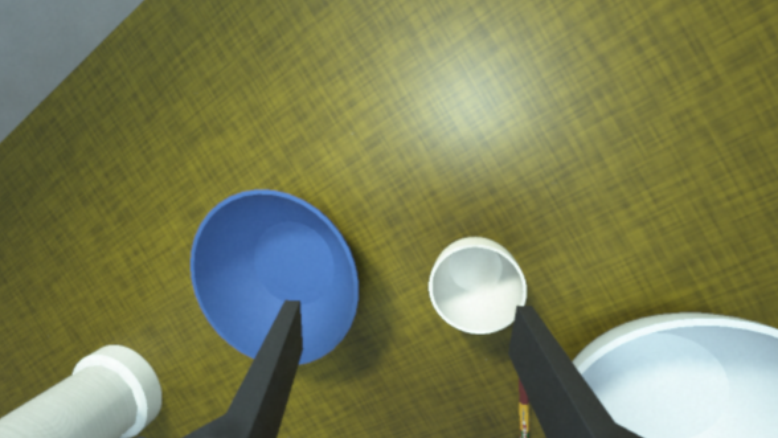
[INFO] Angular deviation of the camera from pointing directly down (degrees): 17
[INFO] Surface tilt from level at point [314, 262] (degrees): 0
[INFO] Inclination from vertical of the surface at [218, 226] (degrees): 27
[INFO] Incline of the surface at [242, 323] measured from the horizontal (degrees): 60
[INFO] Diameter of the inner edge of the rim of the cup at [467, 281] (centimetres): 5.5
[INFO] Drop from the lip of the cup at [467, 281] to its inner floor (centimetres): 4.0
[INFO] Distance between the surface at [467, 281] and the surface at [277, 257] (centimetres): 15.3
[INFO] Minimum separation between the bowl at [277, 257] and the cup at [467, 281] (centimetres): 4.8
